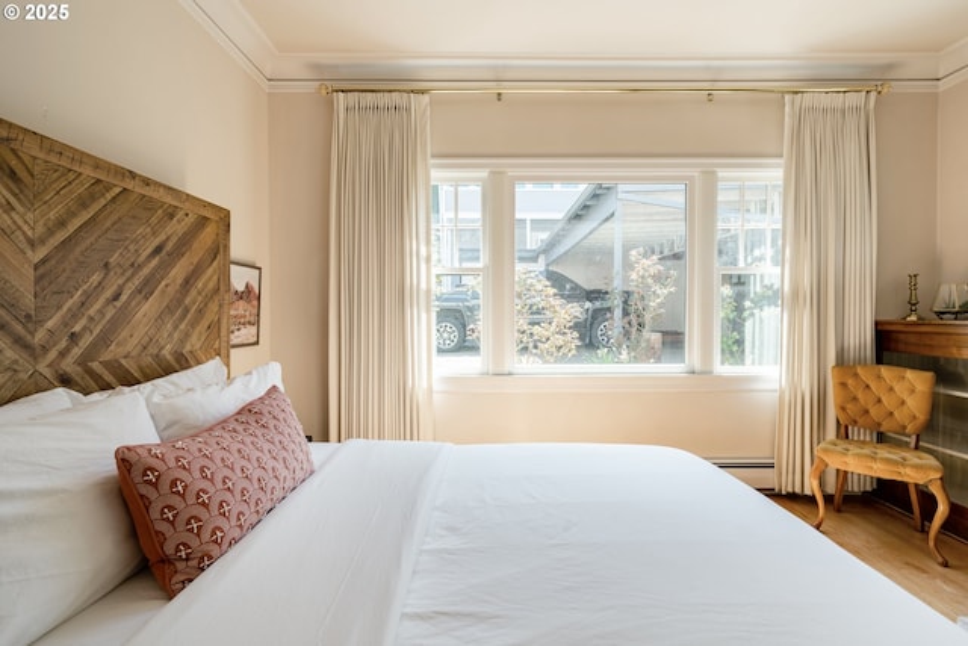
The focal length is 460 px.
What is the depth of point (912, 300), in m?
2.79
